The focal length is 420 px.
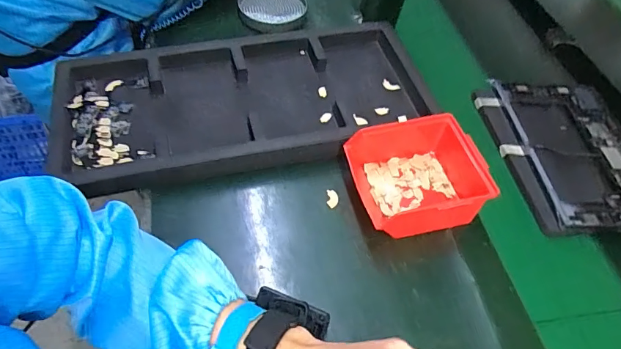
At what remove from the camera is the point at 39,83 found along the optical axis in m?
0.77

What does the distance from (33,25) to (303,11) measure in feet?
1.50

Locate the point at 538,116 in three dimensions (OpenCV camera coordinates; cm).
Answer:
(32.7, -8.2, 62.3)

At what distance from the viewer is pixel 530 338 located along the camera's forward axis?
41.3 centimetres

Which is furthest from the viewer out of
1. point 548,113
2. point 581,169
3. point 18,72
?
point 18,72

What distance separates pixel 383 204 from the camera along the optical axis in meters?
0.50

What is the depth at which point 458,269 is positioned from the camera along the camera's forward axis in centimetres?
45.8

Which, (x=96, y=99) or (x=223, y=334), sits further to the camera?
(x=96, y=99)

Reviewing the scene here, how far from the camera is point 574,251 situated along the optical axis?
19.69 inches

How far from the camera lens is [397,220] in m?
0.44

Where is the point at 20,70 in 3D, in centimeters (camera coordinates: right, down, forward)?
(-55.4, -19.8, 77.5)

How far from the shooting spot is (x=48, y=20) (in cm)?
69.0

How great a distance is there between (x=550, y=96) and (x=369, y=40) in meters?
0.28

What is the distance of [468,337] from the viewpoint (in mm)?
413

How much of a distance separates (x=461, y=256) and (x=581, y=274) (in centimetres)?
14.1

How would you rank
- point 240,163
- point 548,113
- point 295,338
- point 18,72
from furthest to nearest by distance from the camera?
point 18,72 > point 548,113 > point 240,163 > point 295,338

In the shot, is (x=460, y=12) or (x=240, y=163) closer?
(x=240, y=163)

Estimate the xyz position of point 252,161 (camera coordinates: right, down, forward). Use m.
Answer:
(-0.071, -0.015, 0.504)

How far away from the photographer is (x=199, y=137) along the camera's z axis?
1.716 ft

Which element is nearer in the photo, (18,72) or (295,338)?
(295,338)

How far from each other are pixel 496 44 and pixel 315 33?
385 mm

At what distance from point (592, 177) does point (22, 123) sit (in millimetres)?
1332

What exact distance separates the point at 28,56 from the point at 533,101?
0.86 metres
